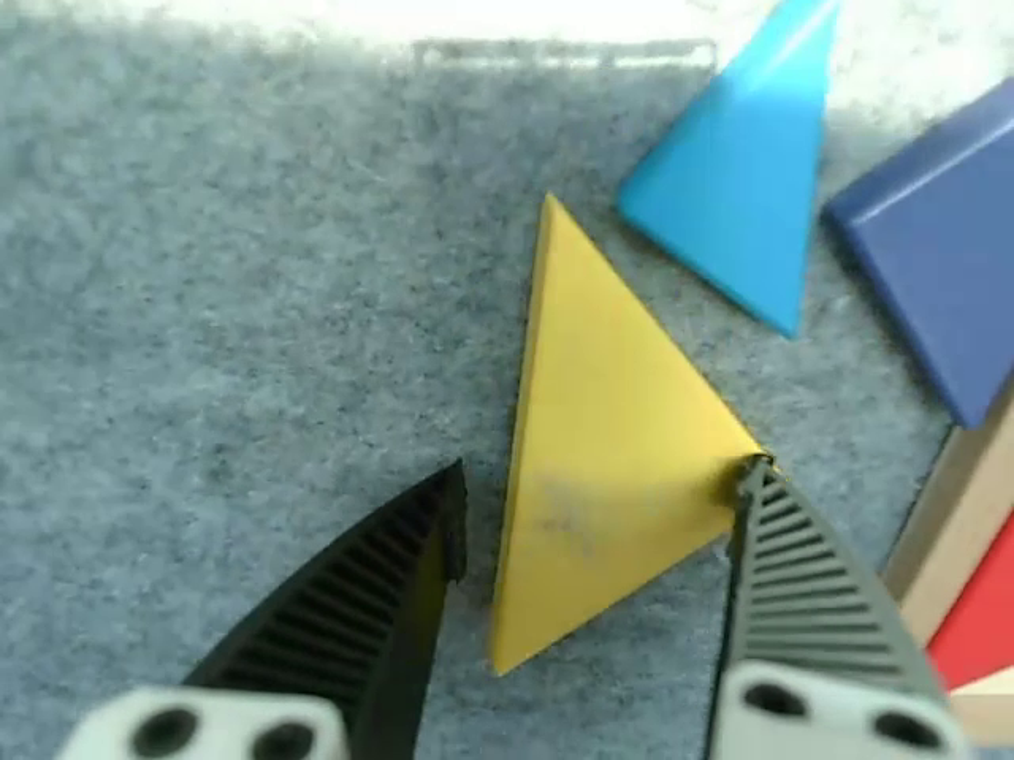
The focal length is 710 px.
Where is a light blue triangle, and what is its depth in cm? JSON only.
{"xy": [737, 176], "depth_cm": 9.6}
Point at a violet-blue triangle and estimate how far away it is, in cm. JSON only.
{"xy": [935, 255], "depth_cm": 10.2}
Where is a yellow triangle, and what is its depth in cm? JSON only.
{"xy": [610, 459], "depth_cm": 12.1}
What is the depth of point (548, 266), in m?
0.10
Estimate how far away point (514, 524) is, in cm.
13.0
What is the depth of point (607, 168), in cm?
10.2
